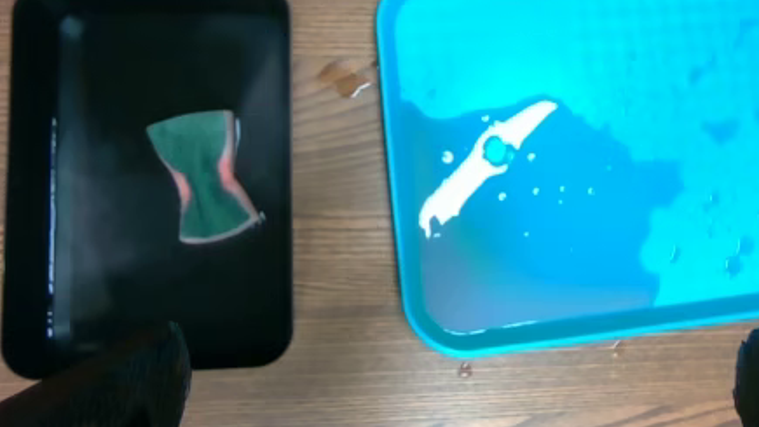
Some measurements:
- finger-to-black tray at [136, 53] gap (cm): 42.5
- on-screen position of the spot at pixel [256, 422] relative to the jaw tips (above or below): below
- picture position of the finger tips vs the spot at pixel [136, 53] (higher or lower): lower
